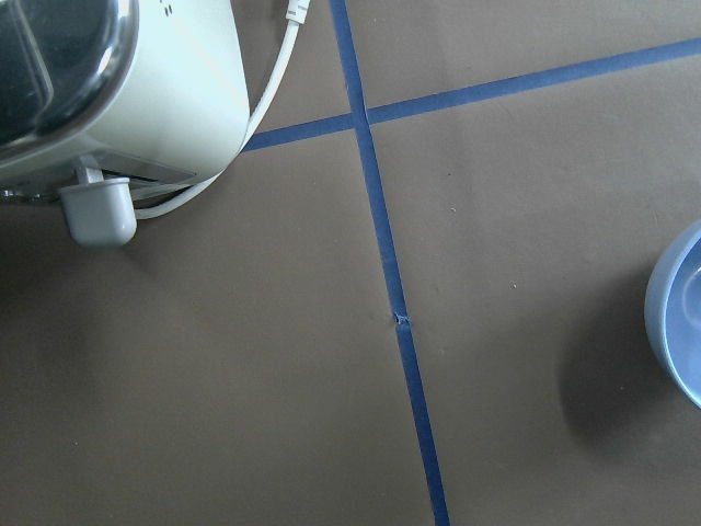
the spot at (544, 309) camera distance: 33.1 cm.
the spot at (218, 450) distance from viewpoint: 34.6 cm.
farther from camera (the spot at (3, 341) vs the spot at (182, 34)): The spot at (3, 341).
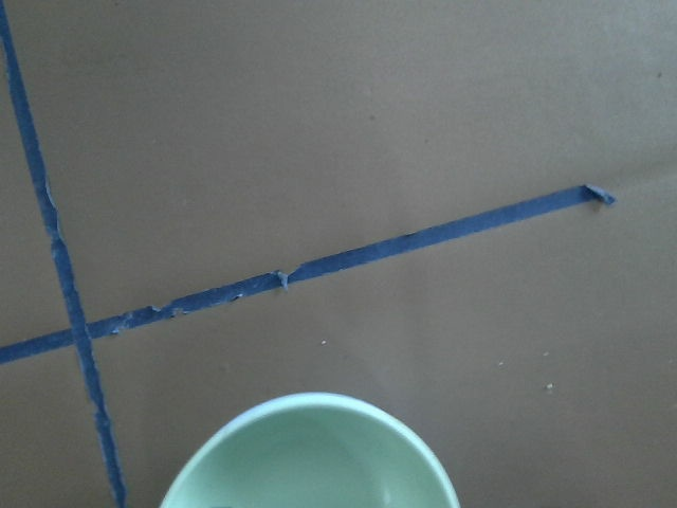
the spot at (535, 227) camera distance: 27.2 cm.
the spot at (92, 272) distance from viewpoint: 28.9 cm.
